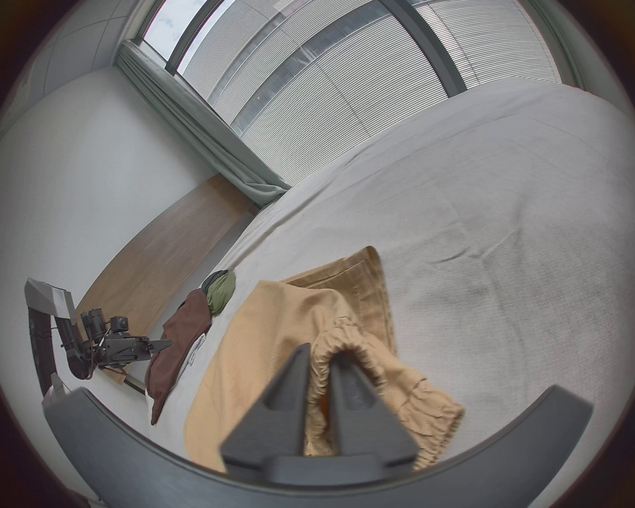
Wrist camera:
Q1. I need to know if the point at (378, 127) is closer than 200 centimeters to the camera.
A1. yes

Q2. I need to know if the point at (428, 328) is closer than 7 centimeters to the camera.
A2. no

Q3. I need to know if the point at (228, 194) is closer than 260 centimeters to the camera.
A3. yes

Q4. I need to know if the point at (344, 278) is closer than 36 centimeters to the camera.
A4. yes

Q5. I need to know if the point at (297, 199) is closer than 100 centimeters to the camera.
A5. yes

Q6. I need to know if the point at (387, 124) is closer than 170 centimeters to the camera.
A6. yes

